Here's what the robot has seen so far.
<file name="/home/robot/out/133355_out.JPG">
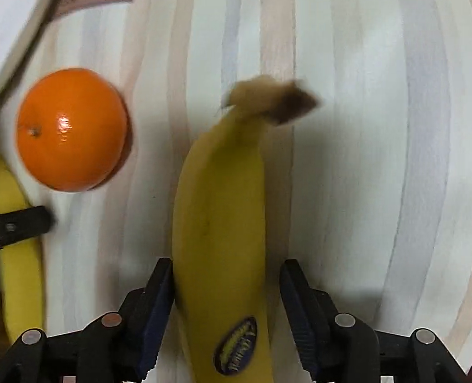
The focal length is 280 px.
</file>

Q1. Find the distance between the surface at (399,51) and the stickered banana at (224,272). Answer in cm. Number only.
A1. 12.3

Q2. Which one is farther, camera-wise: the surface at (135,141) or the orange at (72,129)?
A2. surface at (135,141)

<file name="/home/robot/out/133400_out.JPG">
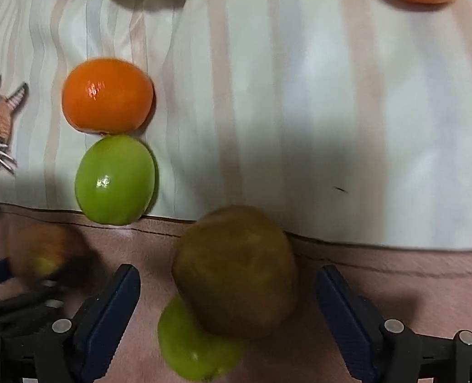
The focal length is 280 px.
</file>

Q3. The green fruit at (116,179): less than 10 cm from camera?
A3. no

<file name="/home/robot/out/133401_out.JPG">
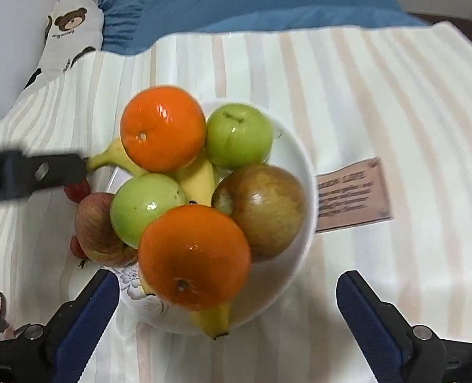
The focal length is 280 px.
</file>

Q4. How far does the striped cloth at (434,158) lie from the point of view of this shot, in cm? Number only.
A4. 17.2

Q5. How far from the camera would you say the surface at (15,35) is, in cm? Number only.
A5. 78.1

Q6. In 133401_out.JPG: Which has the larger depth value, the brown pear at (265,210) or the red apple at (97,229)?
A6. red apple

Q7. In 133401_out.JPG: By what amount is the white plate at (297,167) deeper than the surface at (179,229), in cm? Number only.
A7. 6.2

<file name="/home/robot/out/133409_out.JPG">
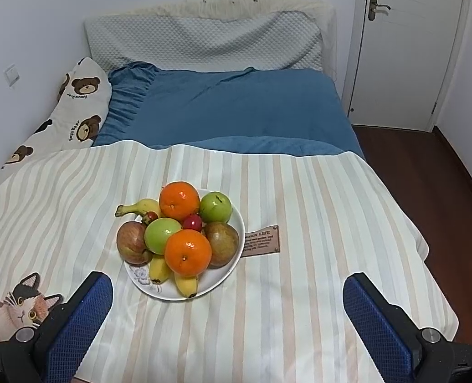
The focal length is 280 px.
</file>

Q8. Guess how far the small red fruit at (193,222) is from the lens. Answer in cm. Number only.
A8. 39.4

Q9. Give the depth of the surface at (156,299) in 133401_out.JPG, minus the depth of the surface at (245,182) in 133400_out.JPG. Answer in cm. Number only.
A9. 8.4

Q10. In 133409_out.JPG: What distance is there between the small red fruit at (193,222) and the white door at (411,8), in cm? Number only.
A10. 184.6

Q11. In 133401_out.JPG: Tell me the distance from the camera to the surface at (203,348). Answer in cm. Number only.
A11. 19.1

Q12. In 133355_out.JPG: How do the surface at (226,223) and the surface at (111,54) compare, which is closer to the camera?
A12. surface at (226,223)

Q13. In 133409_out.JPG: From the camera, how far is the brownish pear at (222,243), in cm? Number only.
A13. 38.4

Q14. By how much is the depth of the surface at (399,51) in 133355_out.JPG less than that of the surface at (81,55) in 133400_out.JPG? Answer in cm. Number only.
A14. 7.6

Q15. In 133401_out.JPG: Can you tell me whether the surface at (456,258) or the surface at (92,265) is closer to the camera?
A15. surface at (456,258)

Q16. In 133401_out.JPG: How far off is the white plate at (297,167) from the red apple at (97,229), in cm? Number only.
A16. 15.9

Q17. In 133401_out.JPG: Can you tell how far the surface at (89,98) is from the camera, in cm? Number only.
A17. 28.1

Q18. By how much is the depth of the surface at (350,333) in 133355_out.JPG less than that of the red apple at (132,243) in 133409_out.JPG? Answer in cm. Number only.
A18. 32.5

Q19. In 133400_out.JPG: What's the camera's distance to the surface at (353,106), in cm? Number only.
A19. 10.7

